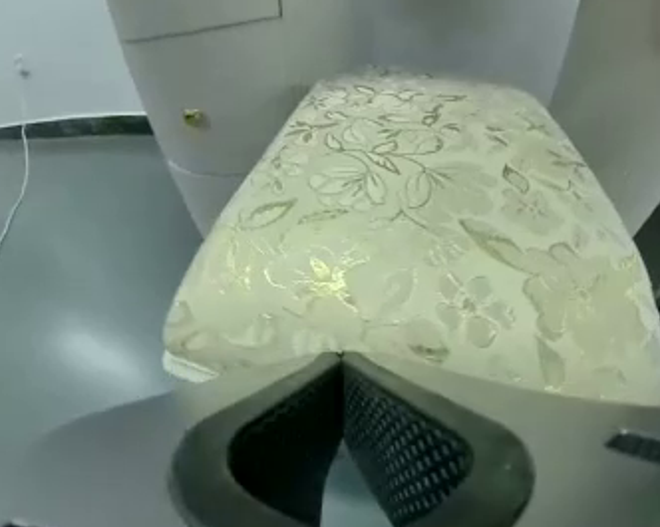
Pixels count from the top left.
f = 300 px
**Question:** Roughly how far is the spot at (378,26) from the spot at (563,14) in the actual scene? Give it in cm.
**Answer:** Around 32.5 centimeters, point to point.

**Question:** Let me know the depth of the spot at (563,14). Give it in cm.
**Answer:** The camera is 28.7 centimeters from the spot at (563,14).

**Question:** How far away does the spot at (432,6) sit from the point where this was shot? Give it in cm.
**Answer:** Roughly 37.4 centimeters from the viewpoint.

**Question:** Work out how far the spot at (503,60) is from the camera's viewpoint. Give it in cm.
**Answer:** The camera is 39.4 centimeters from the spot at (503,60).

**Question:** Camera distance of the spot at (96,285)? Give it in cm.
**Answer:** Roughly 54.7 centimeters.

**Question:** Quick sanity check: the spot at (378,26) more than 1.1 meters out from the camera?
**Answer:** No

